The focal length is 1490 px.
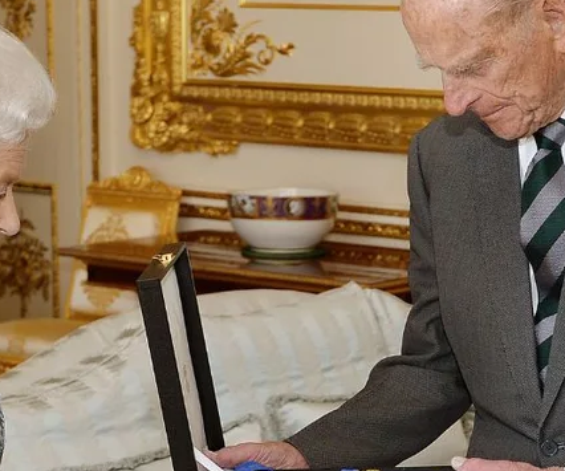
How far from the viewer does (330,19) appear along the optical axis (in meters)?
5.44

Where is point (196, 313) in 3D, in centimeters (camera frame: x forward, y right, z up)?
(210, -12, -11)

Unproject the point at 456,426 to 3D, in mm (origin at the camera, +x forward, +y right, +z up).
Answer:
(4003, 469, -514)

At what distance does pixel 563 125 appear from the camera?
1.99 metres

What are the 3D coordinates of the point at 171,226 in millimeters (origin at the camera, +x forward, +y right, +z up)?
(5751, -425, 35)

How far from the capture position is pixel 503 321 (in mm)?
1981

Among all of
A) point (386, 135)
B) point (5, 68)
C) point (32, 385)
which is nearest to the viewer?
point (5, 68)

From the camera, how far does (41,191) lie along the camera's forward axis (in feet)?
21.2

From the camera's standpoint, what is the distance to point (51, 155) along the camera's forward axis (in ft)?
20.9

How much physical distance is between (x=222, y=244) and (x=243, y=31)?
0.82 metres

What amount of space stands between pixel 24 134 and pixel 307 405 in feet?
6.54

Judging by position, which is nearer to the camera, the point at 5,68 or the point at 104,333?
the point at 5,68

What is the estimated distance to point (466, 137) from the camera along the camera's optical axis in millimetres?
2096

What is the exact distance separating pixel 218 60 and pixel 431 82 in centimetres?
95

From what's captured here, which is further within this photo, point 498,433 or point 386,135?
point 386,135

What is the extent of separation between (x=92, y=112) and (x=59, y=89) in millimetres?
181

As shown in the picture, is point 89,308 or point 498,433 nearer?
point 498,433

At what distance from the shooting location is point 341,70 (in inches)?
214

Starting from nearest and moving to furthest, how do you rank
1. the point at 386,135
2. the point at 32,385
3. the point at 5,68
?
1. the point at 5,68
2. the point at 32,385
3. the point at 386,135

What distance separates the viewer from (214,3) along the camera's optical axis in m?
5.75

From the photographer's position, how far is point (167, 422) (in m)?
1.77

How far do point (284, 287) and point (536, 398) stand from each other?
3121mm

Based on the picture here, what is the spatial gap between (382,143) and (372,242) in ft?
1.16
